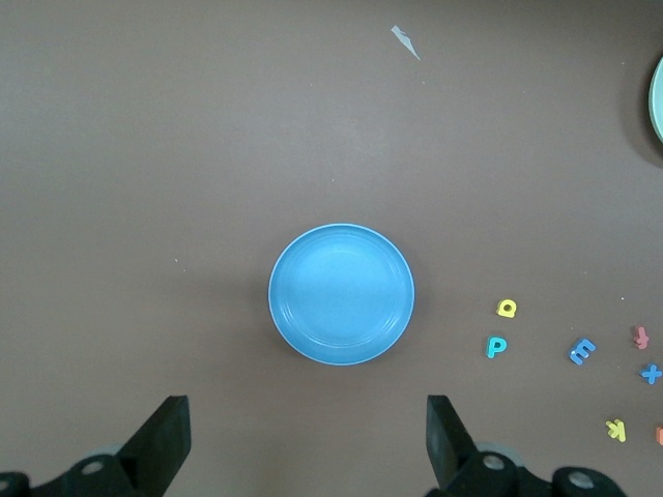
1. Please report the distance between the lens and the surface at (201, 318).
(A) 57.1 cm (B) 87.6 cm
(A) 57.1 cm
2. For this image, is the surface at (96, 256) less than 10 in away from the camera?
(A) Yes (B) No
(B) No
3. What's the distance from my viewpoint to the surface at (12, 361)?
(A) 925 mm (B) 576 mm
(B) 576 mm
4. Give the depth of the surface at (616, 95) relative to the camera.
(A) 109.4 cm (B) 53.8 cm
(B) 53.8 cm
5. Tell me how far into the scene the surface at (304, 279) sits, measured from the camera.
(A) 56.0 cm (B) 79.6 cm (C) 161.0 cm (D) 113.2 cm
(A) 56.0 cm
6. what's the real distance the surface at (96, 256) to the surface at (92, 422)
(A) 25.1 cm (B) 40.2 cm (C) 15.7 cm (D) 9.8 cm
(A) 25.1 cm
